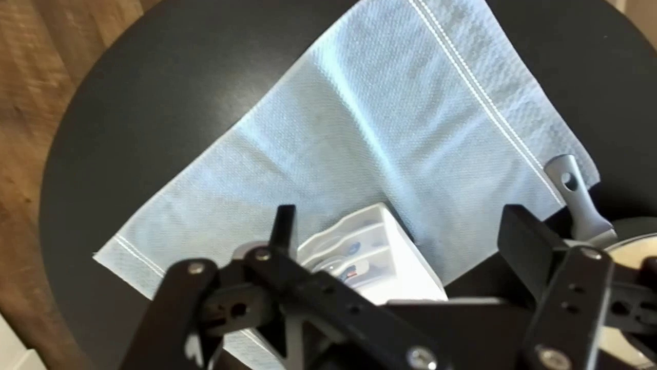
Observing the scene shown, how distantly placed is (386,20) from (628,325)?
0.398 meters

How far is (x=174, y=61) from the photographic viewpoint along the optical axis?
457mm

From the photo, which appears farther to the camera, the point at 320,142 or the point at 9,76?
the point at 9,76

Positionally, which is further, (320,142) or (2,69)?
(2,69)

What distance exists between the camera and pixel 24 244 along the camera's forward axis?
4.784ft

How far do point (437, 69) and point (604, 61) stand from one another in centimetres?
19.9

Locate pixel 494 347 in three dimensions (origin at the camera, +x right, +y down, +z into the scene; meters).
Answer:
(0.036, 0.035, 0.082)

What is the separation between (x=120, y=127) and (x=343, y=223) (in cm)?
32.6

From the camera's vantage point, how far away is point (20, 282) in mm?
1535

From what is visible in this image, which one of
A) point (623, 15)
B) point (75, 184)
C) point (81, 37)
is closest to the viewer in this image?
point (623, 15)

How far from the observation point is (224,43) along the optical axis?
0.448 metres

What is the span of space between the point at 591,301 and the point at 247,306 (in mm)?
91

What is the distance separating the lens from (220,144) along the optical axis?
19.61 inches

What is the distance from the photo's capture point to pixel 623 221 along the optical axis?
0.513 metres

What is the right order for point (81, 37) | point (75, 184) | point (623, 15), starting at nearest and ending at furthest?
point (623, 15)
point (75, 184)
point (81, 37)

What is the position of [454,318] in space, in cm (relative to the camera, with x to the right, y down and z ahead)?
(3.0, 3.2, 9.1)

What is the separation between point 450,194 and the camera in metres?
0.528

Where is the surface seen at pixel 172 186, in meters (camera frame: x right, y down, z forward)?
(-0.220, 0.002, 0.523)

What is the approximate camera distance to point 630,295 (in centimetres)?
11.2

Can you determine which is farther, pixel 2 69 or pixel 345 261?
pixel 2 69

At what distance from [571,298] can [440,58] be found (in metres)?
0.412

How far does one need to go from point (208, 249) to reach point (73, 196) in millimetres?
199

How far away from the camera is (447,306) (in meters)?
0.096
